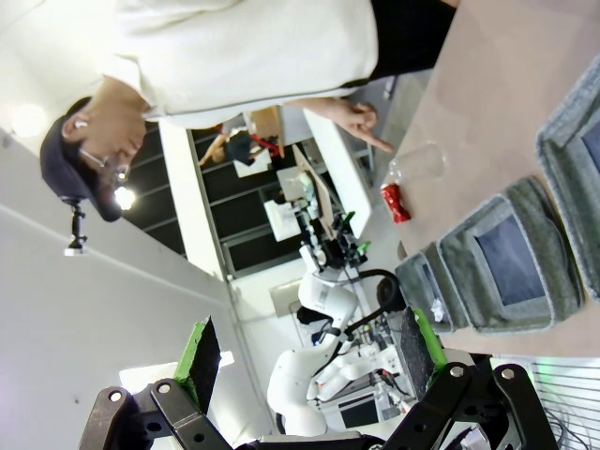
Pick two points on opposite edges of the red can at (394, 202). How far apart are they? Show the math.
Real size ≈ 12.0 cm
Edge pixels: (387, 184), (402, 221)
Size in pixels = √((402 − 387)² + (221 − 184)²) = 40 px
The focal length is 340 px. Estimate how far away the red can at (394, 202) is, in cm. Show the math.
Distance = focal length × real size ÷ size in pixels = 340 × 12.0 ÷ 40 = 102.0 cm
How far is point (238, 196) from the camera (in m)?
5.561
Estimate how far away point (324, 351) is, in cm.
94.8
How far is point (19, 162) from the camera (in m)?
1.591
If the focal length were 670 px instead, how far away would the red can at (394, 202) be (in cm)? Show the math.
Distance = focal length × real size ÷ size in pixels = 670 × 12.0 ÷ 40 = 201.0 cm
